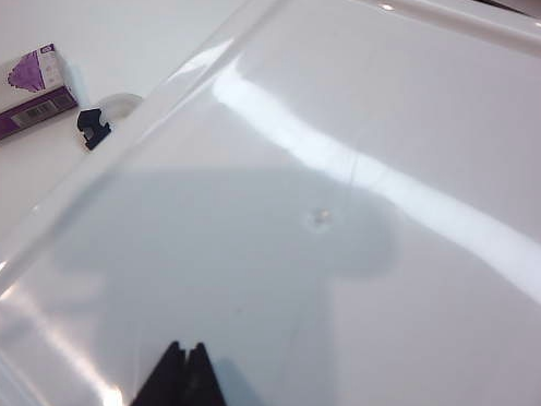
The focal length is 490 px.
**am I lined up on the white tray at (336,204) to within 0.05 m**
No.

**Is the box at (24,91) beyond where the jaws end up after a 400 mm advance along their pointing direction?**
No.

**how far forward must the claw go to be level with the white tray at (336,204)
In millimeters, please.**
174

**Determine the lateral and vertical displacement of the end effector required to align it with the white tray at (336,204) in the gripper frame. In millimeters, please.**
64 to the right and 85 down

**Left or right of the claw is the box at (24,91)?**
left

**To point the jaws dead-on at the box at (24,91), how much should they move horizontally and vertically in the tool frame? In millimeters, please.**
150 to the left and 58 down

